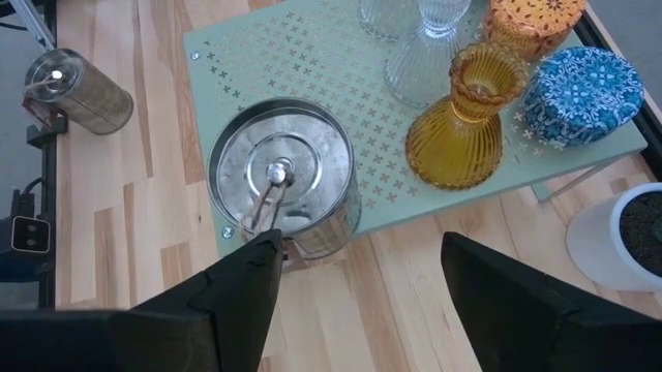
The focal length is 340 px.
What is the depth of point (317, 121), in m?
0.175
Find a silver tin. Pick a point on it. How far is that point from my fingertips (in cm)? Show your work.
Where the fingertips would meet: at (363, 244), depth: about 10.9 cm
Silver tin: at (86, 94), depth: about 40.6 cm
Forward = object depth - fingertip depth = 40.6 - 10.9 = 29.7 cm
Right of the fingertips: about -30.9 cm
Down from the fingertips: about -13.1 cm
Distance = sqrt(forward^2 + right^2 + down^2) = sqrt(29.7^2 + (-30.9)^2 + (-13.1)^2) = 44.8 cm
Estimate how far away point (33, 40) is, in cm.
53.8
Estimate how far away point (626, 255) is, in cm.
28.3
